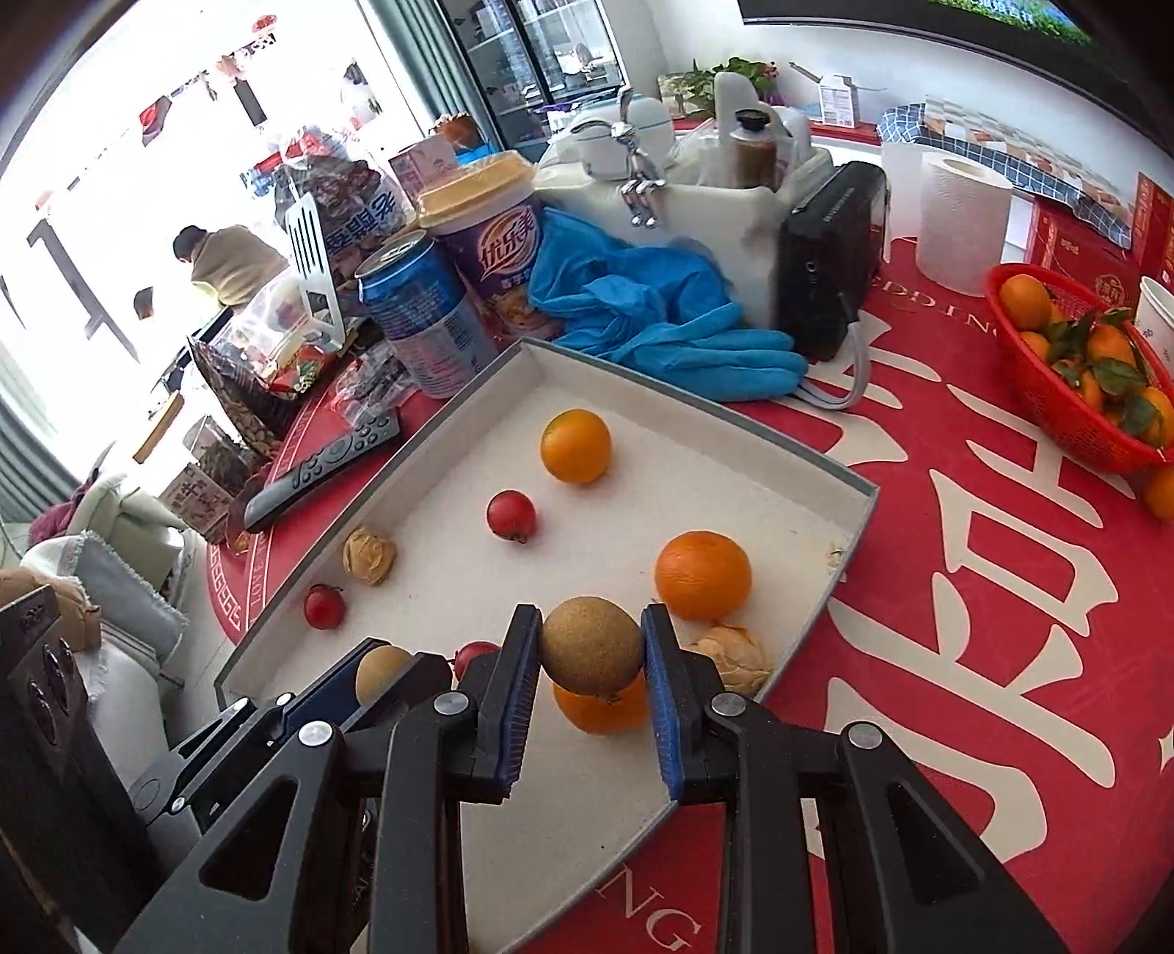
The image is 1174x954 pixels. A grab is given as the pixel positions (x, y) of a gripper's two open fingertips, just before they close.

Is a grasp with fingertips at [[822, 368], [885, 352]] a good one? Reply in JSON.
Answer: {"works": true}

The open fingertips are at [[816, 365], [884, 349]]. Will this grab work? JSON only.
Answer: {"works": true}

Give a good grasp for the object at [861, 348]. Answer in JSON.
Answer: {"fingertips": [[825, 361], [877, 354]]}

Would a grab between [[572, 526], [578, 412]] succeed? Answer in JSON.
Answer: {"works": true}

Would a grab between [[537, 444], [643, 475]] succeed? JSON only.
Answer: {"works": true}

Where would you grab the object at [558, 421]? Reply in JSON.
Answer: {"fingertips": [[531, 486], [634, 440]]}

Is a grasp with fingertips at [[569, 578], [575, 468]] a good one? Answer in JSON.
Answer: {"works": false, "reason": "misses"}

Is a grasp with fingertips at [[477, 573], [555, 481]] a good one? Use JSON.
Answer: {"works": false, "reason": "blocked"}

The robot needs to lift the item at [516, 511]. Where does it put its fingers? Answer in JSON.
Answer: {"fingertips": [[496, 553], [537, 498]]}

